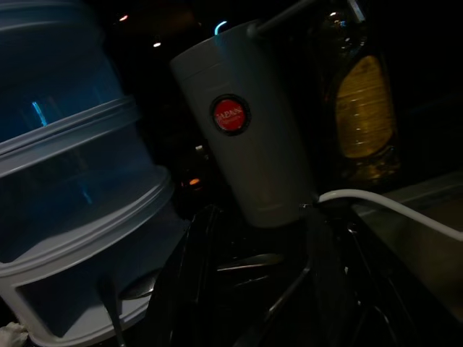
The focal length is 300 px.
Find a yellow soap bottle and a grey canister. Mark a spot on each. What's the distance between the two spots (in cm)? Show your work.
Yellow soap bottle: pixel (365, 108), depth ≈ 39.8 cm
Grey canister: pixel (246, 144), depth ≈ 34.4 cm
Offset in the image plane ≈ 17.1 cm
Depth offset = 39.8 − 34.4 = 5.4 cm
Total distance = √(offset in the image plane² + depth offset²) = √(17.1² + 5.4²) = 17.9 cm
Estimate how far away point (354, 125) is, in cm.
40.8
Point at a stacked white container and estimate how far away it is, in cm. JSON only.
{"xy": [66, 188], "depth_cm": 41.6}
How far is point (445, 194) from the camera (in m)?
0.37
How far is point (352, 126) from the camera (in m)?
0.41
